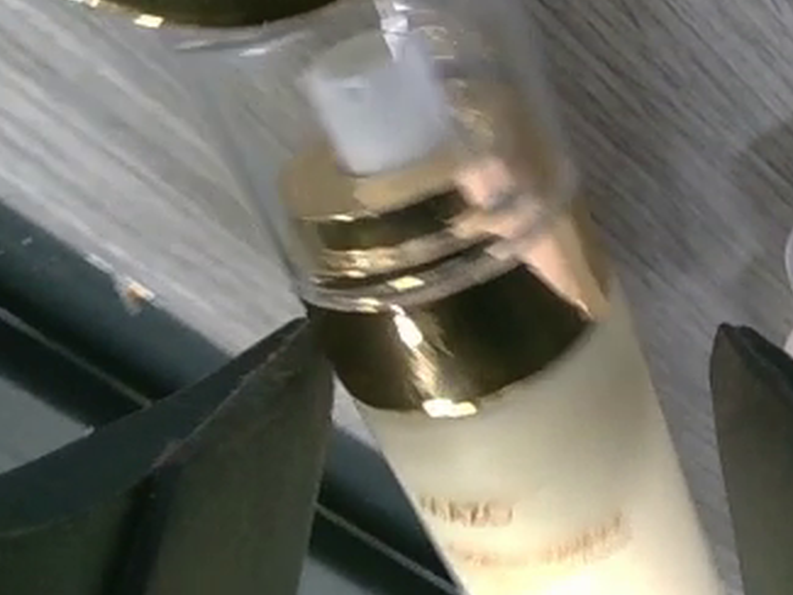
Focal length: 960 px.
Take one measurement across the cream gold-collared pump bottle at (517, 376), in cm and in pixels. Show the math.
True size ≈ 3.8 cm
Endpoints: (370, 428), (635, 336)
Size in the image = sqrt((635 - 370)^2 + (428 - 336)^2) = 281 px
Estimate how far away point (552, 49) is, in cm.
14.2
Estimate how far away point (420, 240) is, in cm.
10.9
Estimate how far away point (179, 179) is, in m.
0.149
